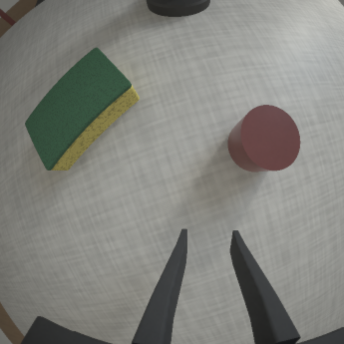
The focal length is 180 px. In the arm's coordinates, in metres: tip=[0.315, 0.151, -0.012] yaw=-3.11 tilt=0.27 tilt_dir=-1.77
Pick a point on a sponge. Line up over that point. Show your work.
Sponge: pixel (79, 110)
Spot straight below the gripper: (204, 226)
Error right in the picture ≈ -0.119 m
Error up in the picture ≈ 0.109 m
Picture right, in the arm's axes = (cos(yaw), sin(yaw)) = (cos(-3.11), sin(-3.11)) = (-1.000, -0.032)
Picture up, in the arm's axes = (-sin(yaw), cos(yaw)) = (0.032, -1.000)
Move = error right × picture right + error up × picture up = -0.119 × (-1.000, -0.032) + 0.109 × (0.032, -1.000) = (0.122, -0.105) m
New position = tip + move = (0.315, 0.151) + (0.122, -0.105) = (0.437, 0.046) m
Distance to move = √(0.122² + (-0.105)²) = 0.161 m
Lined up before moving (within 0.02 m)? 0.161 ≥ 0.02, so no
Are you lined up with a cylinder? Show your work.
Cylinder: pixel (264, 140)
Spot straight below the gripper: (204, 226)
Error right in the picture ≈ 0.041 m
Error up in the picture ≈ 0.080 m
Picture right, in the arm's axes = (cos(yaw), sin(yaw)) = (cos(-3.11), sin(-3.11)) = (-1.000, -0.032)
Picture up, in the arm's axes = (-sin(yaw), cos(yaw)) = (0.032, -1.000)
Move = error right × picture right + error up × picture up = 0.041 × (-1.000, -0.032) + 0.080 × (0.032, -1.000) = (-0.038, -0.081) m
New position = tip + move = (0.315, 0.151) + (-0.038, -0.081) = (0.277, 0.070) m
Distance to move = √((-0.038)² + (-0.081)²) = 0.089 m
Lined up (within 0.02 m)? 0.089 ≥ 0.02, so no
